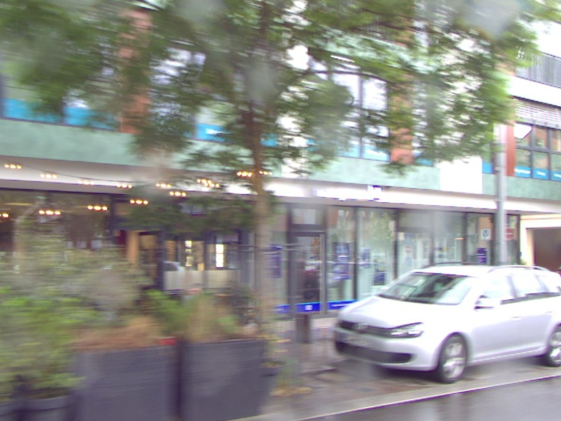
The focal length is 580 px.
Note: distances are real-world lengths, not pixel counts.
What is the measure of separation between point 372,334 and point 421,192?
9.42 metres

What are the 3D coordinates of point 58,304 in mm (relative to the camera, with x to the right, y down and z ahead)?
(-2060, 838, 5069)

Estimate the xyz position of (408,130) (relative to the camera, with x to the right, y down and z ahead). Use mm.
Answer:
(1745, -1068, 8728)

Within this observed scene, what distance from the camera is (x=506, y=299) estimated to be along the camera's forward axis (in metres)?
8.98

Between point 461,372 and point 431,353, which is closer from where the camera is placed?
point 431,353

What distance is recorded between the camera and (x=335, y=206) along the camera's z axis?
17.4 metres

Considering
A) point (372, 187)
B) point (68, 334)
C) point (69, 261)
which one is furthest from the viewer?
point (372, 187)

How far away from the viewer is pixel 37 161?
32.0ft

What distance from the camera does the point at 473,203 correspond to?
18854mm

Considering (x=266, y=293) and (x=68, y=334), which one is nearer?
(x=68, y=334)

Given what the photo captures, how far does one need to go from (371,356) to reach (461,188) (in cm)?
1098

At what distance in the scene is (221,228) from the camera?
9.63 m

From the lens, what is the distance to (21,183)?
34.8 ft

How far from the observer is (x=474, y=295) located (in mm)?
8475

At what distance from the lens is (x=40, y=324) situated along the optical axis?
15.2ft

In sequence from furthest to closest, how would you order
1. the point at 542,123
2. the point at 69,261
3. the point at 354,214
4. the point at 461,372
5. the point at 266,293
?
the point at 542,123 → the point at 354,214 → the point at 461,372 → the point at 266,293 → the point at 69,261

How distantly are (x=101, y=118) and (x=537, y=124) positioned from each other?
17.9 meters

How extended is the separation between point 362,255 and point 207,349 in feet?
39.5

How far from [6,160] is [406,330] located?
6.89m

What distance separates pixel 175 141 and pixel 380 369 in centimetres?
430

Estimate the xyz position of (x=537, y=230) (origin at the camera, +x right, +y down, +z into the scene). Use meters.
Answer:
(15.66, 1.31, 39.51)

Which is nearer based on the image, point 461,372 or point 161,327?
point 161,327

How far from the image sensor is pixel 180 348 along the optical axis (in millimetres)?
5395
